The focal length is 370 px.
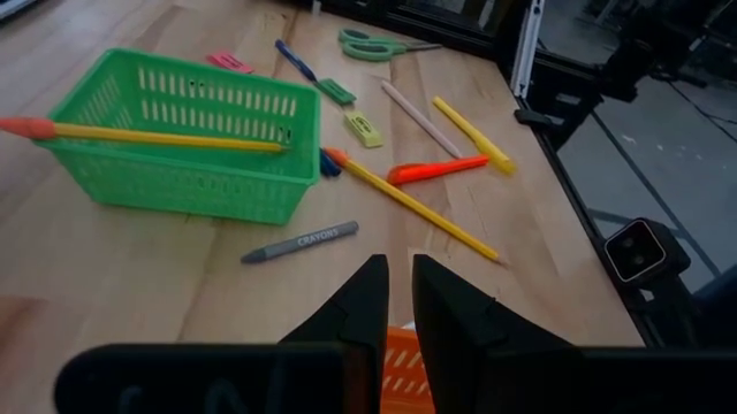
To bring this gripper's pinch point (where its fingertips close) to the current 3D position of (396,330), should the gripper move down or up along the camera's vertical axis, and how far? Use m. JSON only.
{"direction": "down", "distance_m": 0.037}

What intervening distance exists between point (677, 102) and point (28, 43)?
16.120 ft

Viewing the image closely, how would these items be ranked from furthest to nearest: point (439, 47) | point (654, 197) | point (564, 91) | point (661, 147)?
point (661, 147) > point (654, 197) > point (564, 91) > point (439, 47)

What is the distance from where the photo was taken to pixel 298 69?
42.2 cm

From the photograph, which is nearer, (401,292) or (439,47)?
(401,292)

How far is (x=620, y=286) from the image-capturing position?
320 mm

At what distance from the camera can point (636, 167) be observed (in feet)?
8.071

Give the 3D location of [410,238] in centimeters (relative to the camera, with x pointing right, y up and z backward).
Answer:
(3.1, -2.2, -29.3)

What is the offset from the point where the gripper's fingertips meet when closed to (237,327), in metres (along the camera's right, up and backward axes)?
(-0.085, -0.047, -0.099)

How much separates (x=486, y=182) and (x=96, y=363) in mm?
373

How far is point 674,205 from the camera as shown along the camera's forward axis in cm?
227.6

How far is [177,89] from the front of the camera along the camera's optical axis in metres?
0.280

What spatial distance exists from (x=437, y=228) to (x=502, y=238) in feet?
0.206

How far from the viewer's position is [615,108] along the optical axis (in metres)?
3.115

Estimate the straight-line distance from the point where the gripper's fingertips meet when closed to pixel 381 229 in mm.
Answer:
182

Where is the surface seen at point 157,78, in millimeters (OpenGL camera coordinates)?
(-158, 98, -274)

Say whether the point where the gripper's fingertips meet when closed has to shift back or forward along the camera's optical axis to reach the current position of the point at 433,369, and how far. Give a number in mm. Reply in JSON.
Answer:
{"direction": "back", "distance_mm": 26}

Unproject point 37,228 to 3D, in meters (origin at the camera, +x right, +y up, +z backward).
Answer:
(-0.193, -0.010, -0.214)

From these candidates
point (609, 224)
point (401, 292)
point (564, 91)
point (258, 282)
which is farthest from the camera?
point (609, 224)

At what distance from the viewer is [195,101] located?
0.287m

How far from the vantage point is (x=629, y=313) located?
309 millimetres

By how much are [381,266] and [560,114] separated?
70.0cm

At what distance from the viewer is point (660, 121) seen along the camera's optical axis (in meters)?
3.228

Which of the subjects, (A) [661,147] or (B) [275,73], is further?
(A) [661,147]

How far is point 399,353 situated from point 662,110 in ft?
14.296

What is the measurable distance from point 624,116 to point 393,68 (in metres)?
3.341

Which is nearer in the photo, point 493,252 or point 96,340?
point 96,340
